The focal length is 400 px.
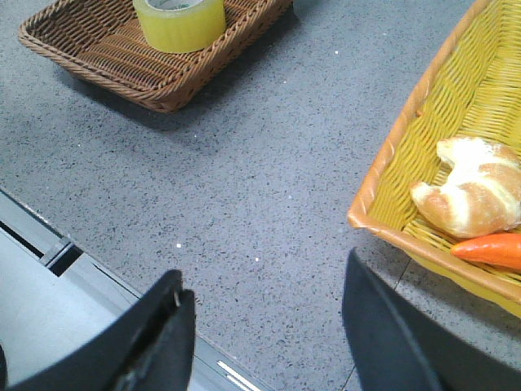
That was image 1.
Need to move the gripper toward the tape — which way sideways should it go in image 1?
left
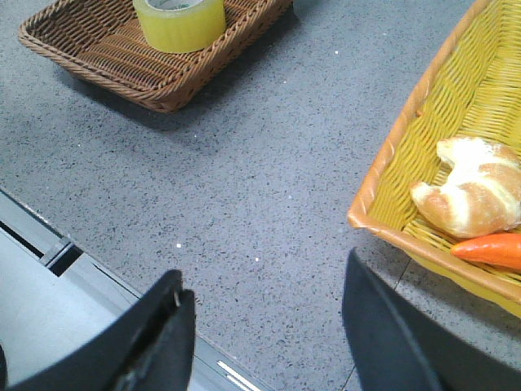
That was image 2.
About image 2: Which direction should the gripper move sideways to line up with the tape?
left
